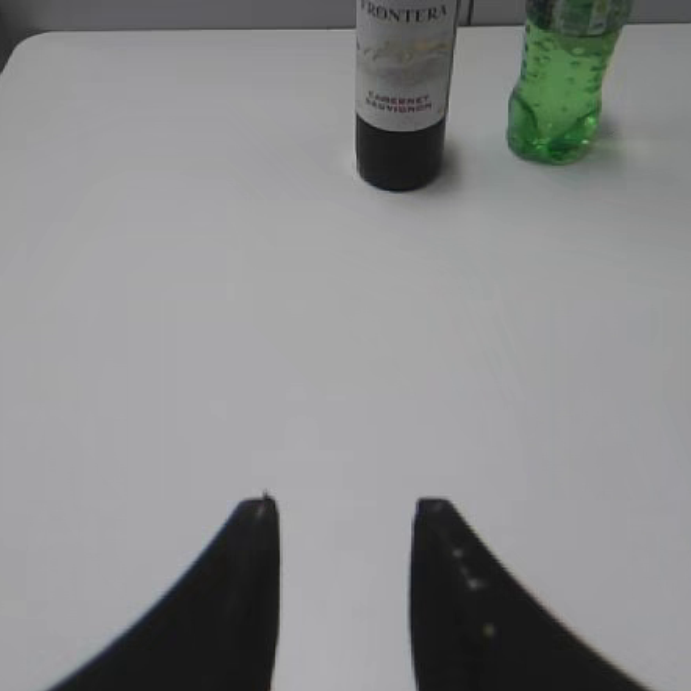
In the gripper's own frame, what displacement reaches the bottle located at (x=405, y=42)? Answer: 1.6 in to the right, 3.4 in up, 16.3 in forward
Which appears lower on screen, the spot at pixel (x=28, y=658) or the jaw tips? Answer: The spot at pixel (x=28, y=658)
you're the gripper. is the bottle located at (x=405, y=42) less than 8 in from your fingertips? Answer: No
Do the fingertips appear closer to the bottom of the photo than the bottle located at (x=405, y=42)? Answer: Yes
